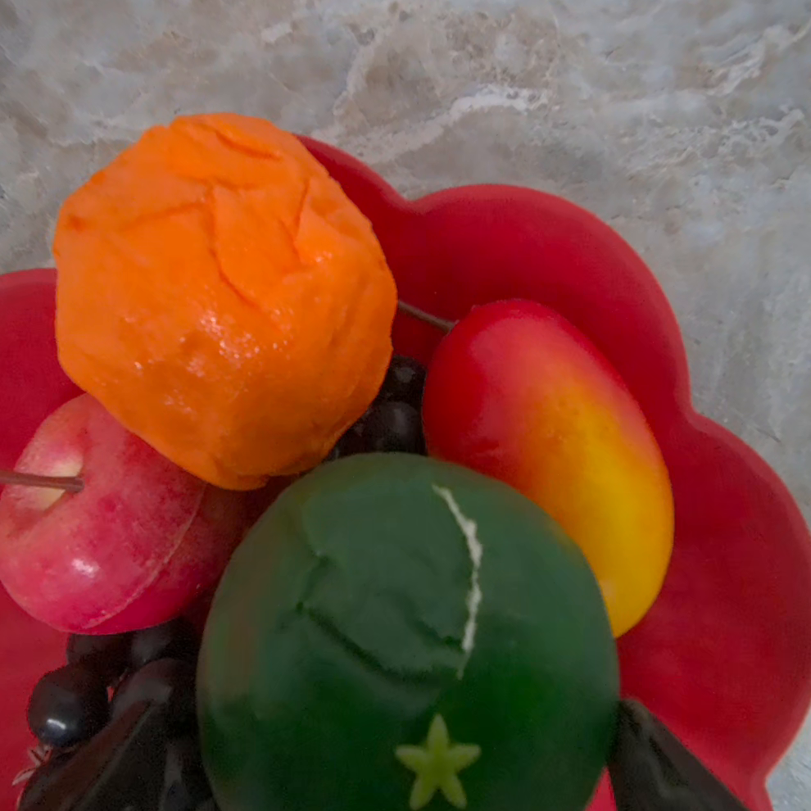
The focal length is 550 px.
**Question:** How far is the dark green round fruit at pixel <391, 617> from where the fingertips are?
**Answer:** Around 2.7 centimetres

